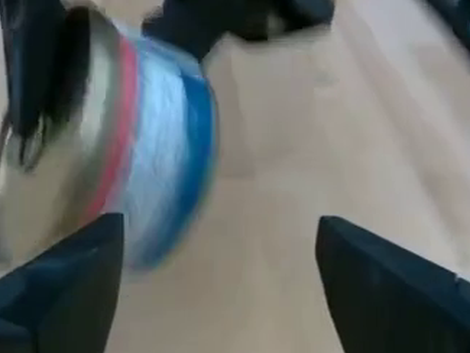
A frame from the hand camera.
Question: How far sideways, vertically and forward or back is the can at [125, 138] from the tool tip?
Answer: Move the gripper 2.6 cm left, 1.4 cm up and 3.1 cm forward.

